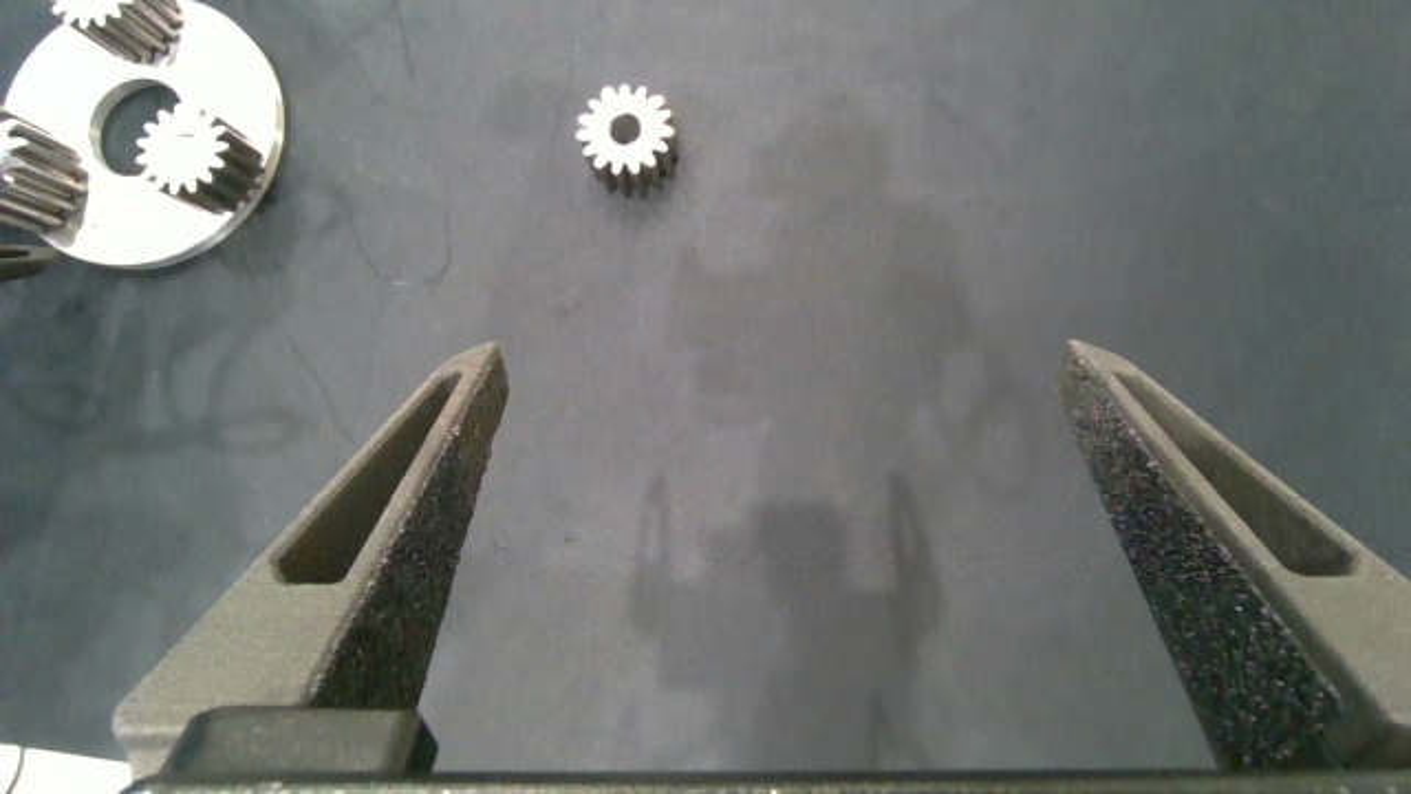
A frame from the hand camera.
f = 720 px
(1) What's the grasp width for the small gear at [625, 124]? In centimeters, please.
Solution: 4.2 cm
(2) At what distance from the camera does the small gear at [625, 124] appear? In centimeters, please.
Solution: 31.8 cm
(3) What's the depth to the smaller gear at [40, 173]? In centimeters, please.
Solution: 32.6 cm
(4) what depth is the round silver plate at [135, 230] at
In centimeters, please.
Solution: 34.1 cm
